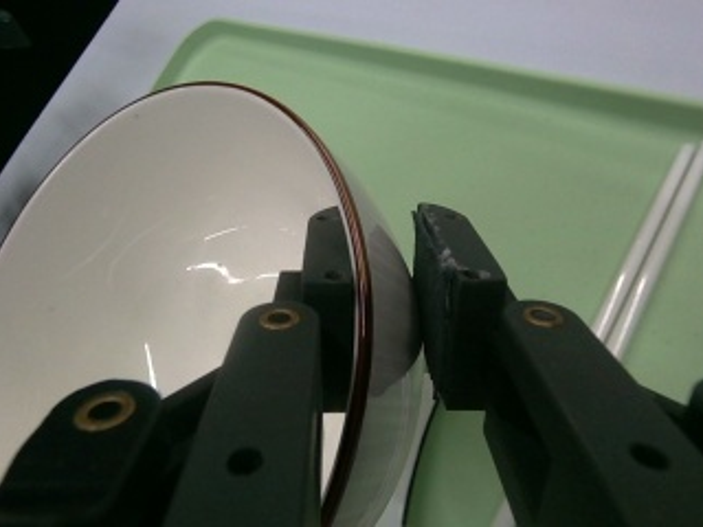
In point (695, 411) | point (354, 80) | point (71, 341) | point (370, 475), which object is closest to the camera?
point (695, 411)

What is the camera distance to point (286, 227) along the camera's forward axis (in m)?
0.17

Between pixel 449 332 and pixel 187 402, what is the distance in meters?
0.04

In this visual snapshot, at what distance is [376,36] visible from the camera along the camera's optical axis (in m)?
0.25

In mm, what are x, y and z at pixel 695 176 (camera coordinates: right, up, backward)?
(105, 26, -143)

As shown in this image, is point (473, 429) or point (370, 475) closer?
point (370, 475)

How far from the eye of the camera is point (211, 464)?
0.05 m

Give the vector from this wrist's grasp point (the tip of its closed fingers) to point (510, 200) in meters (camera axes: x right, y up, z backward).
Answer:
(0.048, 0.029, -0.062)

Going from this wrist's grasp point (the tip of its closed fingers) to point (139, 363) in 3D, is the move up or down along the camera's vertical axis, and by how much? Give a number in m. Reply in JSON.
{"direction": "down", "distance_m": 0.032}

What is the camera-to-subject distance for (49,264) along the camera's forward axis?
17.4cm

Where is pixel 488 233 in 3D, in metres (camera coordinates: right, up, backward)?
(0.051, 0.011, -0.175)

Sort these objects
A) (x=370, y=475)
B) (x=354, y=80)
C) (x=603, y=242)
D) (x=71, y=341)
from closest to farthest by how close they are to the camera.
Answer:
(x=370, y=475)
(x=603, y=242)
(x=71, y=341)
(x=354, y=80)

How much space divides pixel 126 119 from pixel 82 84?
0.38m

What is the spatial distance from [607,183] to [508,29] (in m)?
0.09

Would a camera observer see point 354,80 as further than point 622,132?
Yes

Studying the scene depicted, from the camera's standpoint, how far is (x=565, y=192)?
164mm

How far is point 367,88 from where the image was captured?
0.779 ft

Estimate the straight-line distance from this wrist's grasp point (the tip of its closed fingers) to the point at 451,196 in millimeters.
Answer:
89

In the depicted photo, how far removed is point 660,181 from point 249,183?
5.26 inches

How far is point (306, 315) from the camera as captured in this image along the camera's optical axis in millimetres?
75

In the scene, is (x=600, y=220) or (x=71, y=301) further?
(x=71, y=301)

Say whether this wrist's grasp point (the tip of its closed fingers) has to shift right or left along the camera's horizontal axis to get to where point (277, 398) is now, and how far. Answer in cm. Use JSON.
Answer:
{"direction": "left", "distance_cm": 1.9}

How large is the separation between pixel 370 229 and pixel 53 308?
14.1cm

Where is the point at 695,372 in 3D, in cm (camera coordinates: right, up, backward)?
(9.3, -2.9, -12.7)

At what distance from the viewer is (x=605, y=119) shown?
16.5cm

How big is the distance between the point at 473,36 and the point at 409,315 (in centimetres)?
17.0

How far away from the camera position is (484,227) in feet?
0.58
